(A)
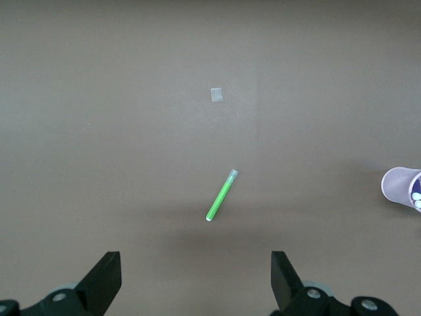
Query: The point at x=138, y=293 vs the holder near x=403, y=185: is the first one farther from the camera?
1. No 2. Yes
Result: 2
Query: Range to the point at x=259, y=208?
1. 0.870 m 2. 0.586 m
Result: 2
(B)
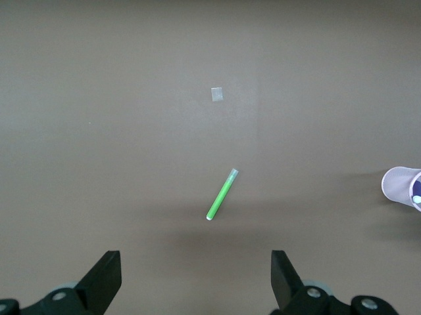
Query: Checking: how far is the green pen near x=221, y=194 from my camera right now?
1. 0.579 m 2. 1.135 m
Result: 1
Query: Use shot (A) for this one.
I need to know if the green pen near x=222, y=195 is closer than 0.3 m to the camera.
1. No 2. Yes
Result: 1
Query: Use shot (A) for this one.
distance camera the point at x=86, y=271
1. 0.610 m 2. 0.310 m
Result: 1
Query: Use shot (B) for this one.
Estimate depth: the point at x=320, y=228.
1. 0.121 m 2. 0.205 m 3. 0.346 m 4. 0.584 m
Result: 4
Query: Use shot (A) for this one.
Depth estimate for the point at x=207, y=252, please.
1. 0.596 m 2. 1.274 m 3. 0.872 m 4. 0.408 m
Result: 1
